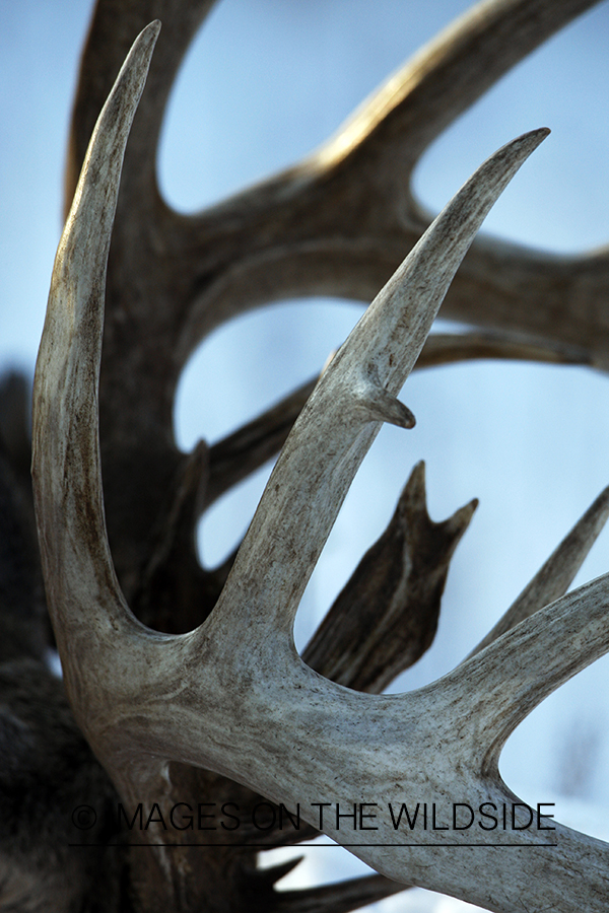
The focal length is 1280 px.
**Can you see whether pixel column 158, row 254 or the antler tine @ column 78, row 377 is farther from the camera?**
pixel column 158, row 254

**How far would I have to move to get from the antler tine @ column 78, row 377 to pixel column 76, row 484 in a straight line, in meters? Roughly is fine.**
0.03

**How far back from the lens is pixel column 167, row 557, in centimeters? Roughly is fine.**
52

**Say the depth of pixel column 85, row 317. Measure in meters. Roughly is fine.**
0.41

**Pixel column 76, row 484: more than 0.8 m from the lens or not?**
no

